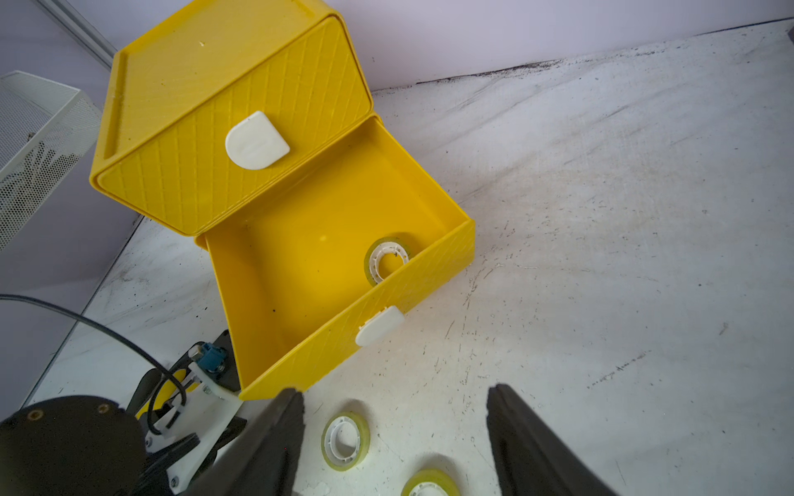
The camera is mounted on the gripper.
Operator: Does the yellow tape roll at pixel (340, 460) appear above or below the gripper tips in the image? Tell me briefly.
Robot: The yellow tape roll at pixel (340, 460) appears below the gripper tips in the image.
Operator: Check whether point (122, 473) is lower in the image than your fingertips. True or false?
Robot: True.
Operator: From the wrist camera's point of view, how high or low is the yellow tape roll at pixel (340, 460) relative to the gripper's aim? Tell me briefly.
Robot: Estimate: 19.1 centimetres down.
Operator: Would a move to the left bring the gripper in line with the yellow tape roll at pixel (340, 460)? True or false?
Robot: true
